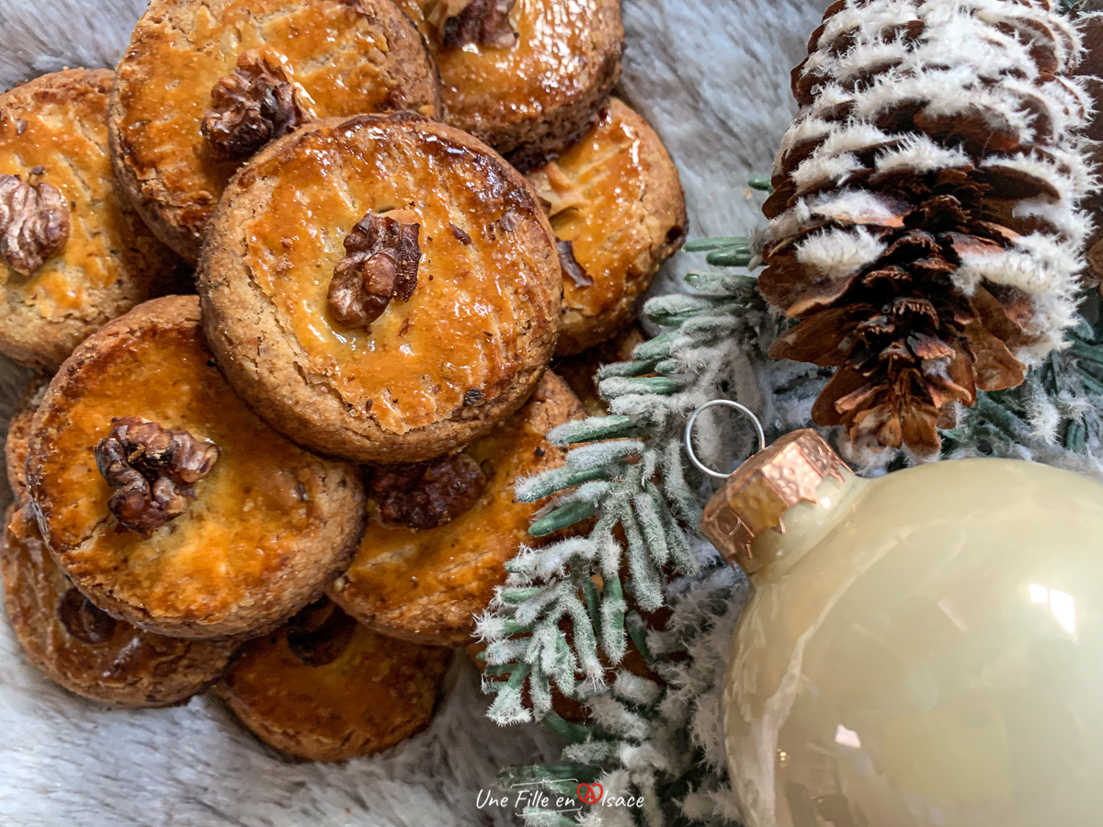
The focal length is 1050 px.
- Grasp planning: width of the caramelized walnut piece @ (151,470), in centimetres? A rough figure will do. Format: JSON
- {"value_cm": 2}
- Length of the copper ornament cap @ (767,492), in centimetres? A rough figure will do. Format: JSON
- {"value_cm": 2}
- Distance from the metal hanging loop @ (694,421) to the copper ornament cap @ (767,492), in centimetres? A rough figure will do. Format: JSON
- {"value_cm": 4}
